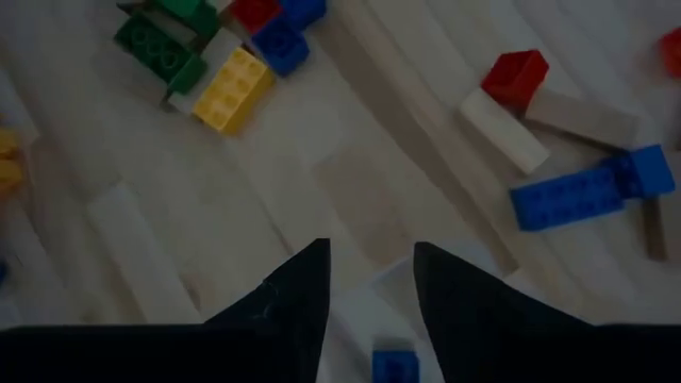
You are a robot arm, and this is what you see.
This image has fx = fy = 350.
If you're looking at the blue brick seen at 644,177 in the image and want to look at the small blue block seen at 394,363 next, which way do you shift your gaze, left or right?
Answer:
Left
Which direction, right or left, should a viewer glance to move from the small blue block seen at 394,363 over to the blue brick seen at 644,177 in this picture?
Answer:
Right
